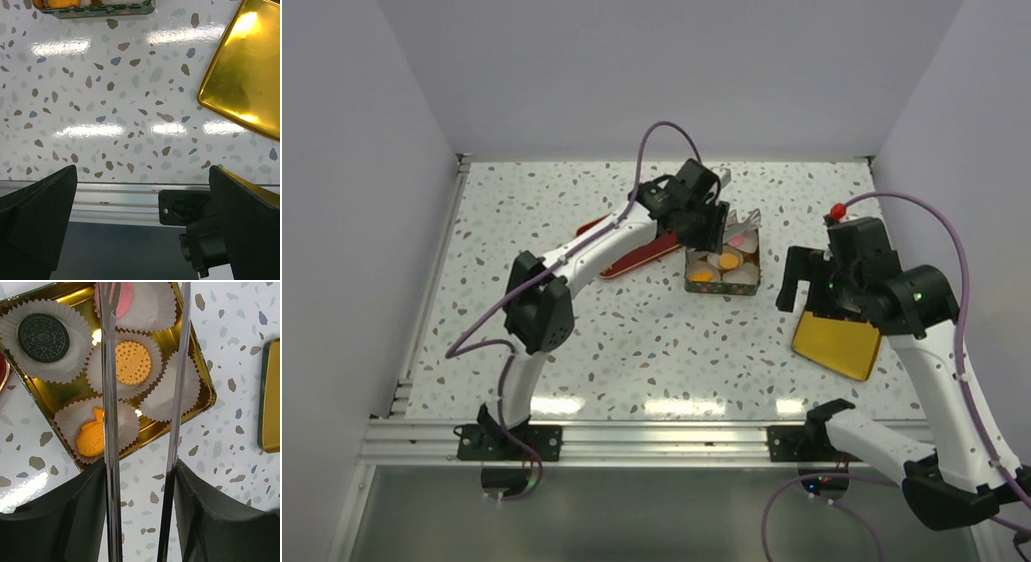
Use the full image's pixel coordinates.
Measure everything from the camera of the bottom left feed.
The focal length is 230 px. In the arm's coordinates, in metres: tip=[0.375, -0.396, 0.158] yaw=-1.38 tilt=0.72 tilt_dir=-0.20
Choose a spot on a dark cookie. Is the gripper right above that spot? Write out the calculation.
Dark cookie: at (43, 337)
Where the gripper would land: (108, 423)
Offset right in the picture ~ -0.064 m
Offset up in the picture ~ 0.092 m
Picture right, in the arm's axes = (cos(yaw), sin(yaw)) = (cos(-1.38), sin(-1.38)) = (0.190, -0.982)
Picture up, in the arm's axes = (-sin(yaw), cos(yaw)) = (0.982, 0.190)
Move = offset right * picture right + offset up * picture up = -0.064 * (0.190, -0.982) + 0.092 * (0.982, 0.190) = (0.078, 0.080) m
Target = tip + move = (0.375, -0.396) + (0.078, 0.080) = (0.453, -0.316) m
Distance to move = sqrt(0.078**2 + 0.080**2) = 0.112 m
Lined up (within 0.02 m)? 0.112 >= 0.02, so no
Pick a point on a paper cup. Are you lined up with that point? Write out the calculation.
Paper cup: at (155, 305)
Where the gripper would land: (108, 423)
Offset right in the picture ~ 0.051 m
Offset up in the picture ~ 0.133 m
Picture right, in the arm's axes = (cos(yaw), sin(yaw)) = (cos(-1.38), sin(-1.38)) = (0.190, -0.982)
Picture up, in the arm's axes = (-sin(yaw), cos(yaw)) = (0.982, 0.190)
Move = offset right * picture right + offset up * picture up = 0.051 * (0.190, -0.982) + 0.133 * (0.982, 0.190) = (0.140, -0.025) m
Target = tip + move = (0.375, -0.396) + (0.140, -0.025) = (0.515, -0.421) m
Distance to move = sqrt(0.140**2 + (-0.025)**2) = 0.142 m
Lined up (within 0.02 m)? 0.142 >= 0.02, so no
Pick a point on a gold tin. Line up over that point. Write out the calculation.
Gold tin: at (50, 393)
Where the gripper would land: (108, 423)
Offset right in the picture ~ -0.063 m
Offset up in the picture ~ 0.037 m
Picture right, in the arm's axes = (cos(yaw), sin(yaw)) = (cos(-1.38), sin(-1.38)) = (0.190, -0.982)
Picture up, in the arm's axes = (-sin(yaw), cos(yaw)) = (0.982, 0.190)
Move = offset right * picture right + offset up * picture up = -0.063 * (0.190, -0.982) + 0.037 * (0.982, 0.190) = (0.024, 0.069) m
Target = tip + move = (0.375, -0.396) + (0.024, 0.069) = (0.399, -0.327) m
Distance to move = sqrt(0.024**2 + 0.069**2) = 0.073 m
Lined up already (within 0.02 m)? 0.073 >= 0.02, so no
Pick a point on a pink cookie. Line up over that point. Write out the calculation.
Pink cookie: at (123, 297)
Where the gripper would land: (108, 423)
Offset right in the picture ~ 0.017 m
Offset up in the picture ~ 0.138 m
Picture right, in the arm's axes = (cos(yaw), sin(yaw)) = (cos(-1.38), sin(-1.38)) = (0.190, -0.982)
Picture up, in the arm's axes = (-sin(yaw), cos(yaw)) = (0.982, 0.190)
Move = offset right * picture right + offset up * picture up = 0.017 * (0.190, -0.982) + 0.138 * (0.982, 0.190) = (0.139, 0.010) m
Target = tip + move = (0.375, -0.396) + (0.139, 0.010) = (0.514, -0.386) m
Distance to move = sqrt(0.139**2 + 0.010**2) = 0.139 m
Lined up already (within 0.02 m)? 0.139 >= 0.02, so no
